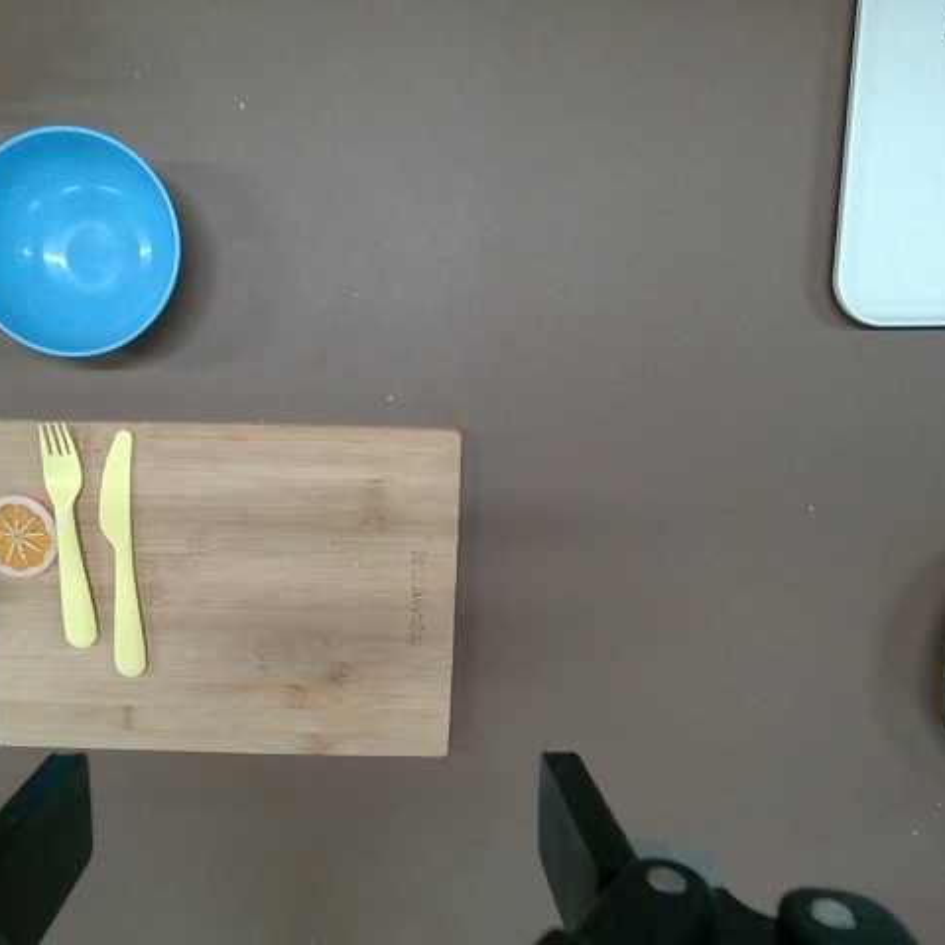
sideways move to the orange slice seen at (14, 522):
left 0.234 meters
lateral gap to the blue bowl seen at (67, 227):
left 0.185 meters
left or right the wooden cutting board seen at (300, 546):
left
the wooden cutting board seen at (300, 546) camera depth:
0.534 meters
tool tip to the blue bowl seen at (67, 227) along axis:
0.354 meters
